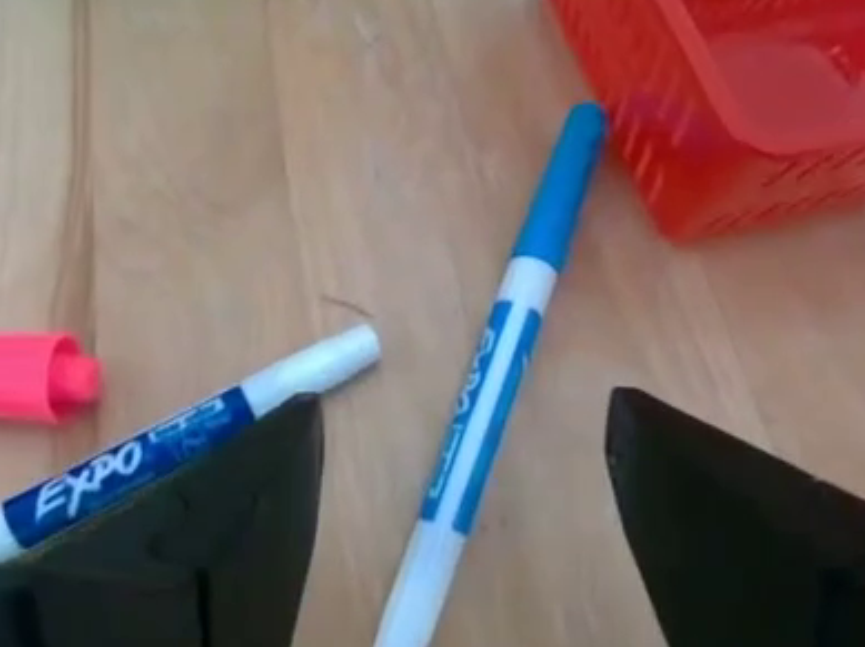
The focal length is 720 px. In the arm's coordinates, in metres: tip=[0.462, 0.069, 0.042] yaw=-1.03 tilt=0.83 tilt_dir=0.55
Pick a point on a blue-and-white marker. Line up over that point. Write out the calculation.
Blue-and-white marker: pixel (488, 381)
Where the gripper would land: (447, 462)
Error right in the image ≈ 0.009 m
Error up in the image ≈ 0.015 m
Image right, in the arm's axes = (cos(yaw), sin(yaw)) = (cos(-1.03), sin(-1.03)) = (0.515, -0.857)
Image up, in the arm's axes = (-sin(yaw), cos(yaw)) = (0.857, 0.515)
Move = error right × image right + error up × image up = 0.009 × (0.515, -0.857) + 0.015 × (0.857, 0.515) = (0.017, 0.000) m
New position = tip + move = (0.462, 0.069) + (0.017, 0.000) = (0.479, 0.069) m
Distance to move = √(0.017² + 0.000²) = 0.017 m
Lined up to begin with (within 0.02 m)? 0.017 < 0.02, so yes
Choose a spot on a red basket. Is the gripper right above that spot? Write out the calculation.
Red basket: pixel (788, 47)
Where the gripper would land: (447, 462)
Error right in the image ≈ 0.095 m
Error up in the image ≈ 0.109 m
Image right, in the arm's axes = (cos(yaw), sin(yaw)) = (cos(-1.03), sin(-1.03)) = (0.515, -0.857)
Image up, in the arm's axes = (-sin(yaw), cos(yaw)) = (0.857, 0.515)
Move = error right × image right + error up × image up = 0.095 × (0.515, -0.857) + 0.109 × (0.857, 0.515) = (0.142, -0.025) m
New position = tip + move = (0.462, 0.069) + (0.142, -0.025) = (0.604, 0.044) m
Distance to move = √(0.142² + (-0.025)²) = 0.144 m
Lined up (within 0.02 m)? 0.144 ≥ 0.02, so no
